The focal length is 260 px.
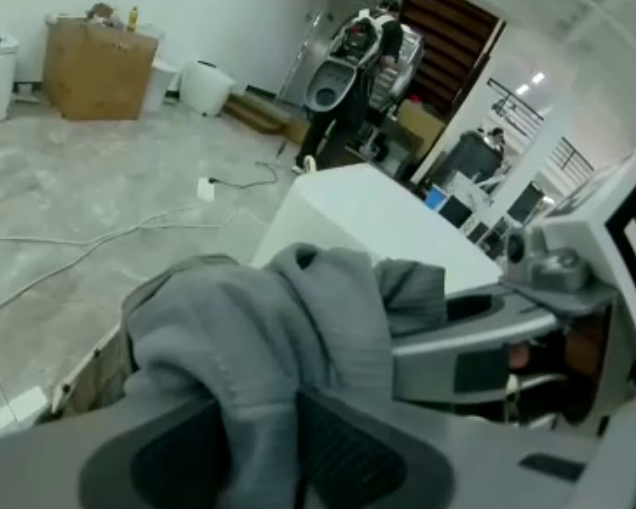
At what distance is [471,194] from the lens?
7.866ft

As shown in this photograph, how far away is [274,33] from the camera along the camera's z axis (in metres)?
3.060

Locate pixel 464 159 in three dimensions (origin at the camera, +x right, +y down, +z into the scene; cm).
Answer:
(175.4, -109.8, 291.8)

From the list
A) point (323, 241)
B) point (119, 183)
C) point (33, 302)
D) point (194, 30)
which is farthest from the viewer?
point (194, 30)

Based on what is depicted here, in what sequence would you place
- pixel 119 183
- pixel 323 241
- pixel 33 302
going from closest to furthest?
pixel 323 241, pixel 33 302, pixel 119 183

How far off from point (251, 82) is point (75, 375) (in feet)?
14.027

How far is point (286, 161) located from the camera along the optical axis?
8.022 ft

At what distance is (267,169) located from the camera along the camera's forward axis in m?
1.999

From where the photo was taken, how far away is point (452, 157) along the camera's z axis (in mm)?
3001

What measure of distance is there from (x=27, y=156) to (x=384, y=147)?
349.7 centimetres

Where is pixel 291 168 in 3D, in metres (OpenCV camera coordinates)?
(-0.224, -0.795, 2.334)

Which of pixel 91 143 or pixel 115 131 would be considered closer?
pixel 91 143

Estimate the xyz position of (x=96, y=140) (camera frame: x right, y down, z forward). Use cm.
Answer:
(-125.6, -68.9, 111.2)

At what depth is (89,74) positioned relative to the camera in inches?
40.70

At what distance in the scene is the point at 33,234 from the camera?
55.1 centimetres

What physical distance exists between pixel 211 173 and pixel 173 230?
0.675 m

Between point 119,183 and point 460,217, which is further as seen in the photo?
point 460,217

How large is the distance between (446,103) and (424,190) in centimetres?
199.0

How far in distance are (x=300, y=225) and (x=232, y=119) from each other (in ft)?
9.872

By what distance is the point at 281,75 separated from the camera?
3.899 metres

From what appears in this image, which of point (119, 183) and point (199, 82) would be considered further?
point (199, 82)

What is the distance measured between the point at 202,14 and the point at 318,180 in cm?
304.5

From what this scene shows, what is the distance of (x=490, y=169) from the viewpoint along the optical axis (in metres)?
2.816
